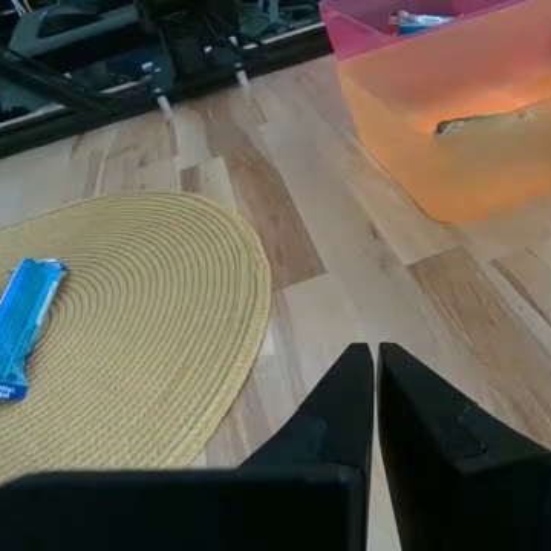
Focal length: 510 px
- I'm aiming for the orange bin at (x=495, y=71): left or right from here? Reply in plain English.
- Horizontally, the orange bin at (x=495, y=71) is offset from the gripper to the right.
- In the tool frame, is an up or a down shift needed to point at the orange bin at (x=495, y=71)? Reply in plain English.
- In the gripper's frame, the vertical direction toward the orange bin at (x=495, y=71) is up.
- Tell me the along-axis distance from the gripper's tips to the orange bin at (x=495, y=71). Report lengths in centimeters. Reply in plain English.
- The remaining forward travel before the fingers are even with the orange bin at (x=495, y=71) is 40.4 cm.
